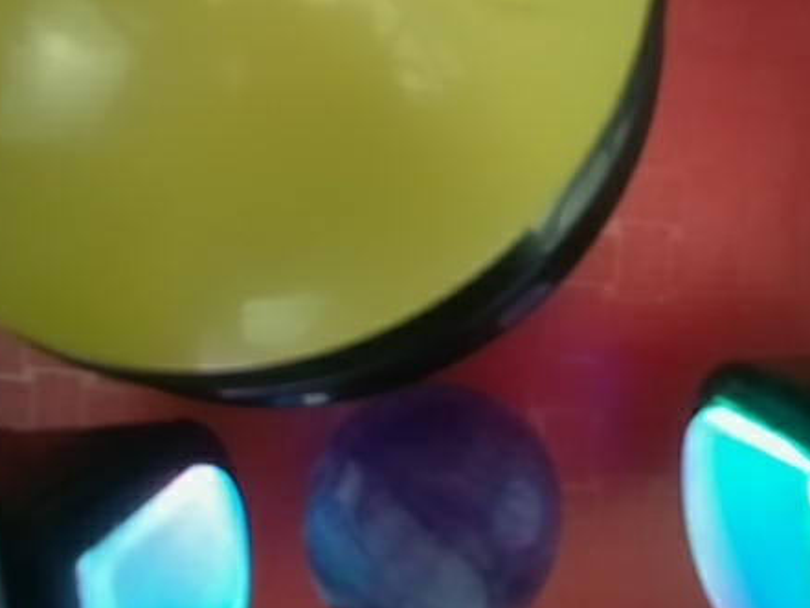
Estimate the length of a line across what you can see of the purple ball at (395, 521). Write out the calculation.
Actual span ≈ 2.4 cm
Endpoints: (303, 521), (559, 521)
Span in the image = 559 - 303 = 256 px
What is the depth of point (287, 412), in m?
0.074
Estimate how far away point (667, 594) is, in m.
0.077
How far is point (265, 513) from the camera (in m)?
0.074
